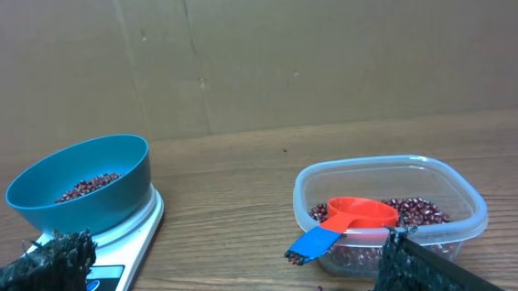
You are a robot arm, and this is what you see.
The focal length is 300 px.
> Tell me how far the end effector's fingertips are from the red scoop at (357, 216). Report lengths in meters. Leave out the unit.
0.203
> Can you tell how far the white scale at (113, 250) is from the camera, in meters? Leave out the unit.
0.338
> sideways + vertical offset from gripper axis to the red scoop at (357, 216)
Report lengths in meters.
right: 0.105, down: 0.101
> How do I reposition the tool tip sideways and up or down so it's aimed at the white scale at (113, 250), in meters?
left: 0.145, down: 0.185
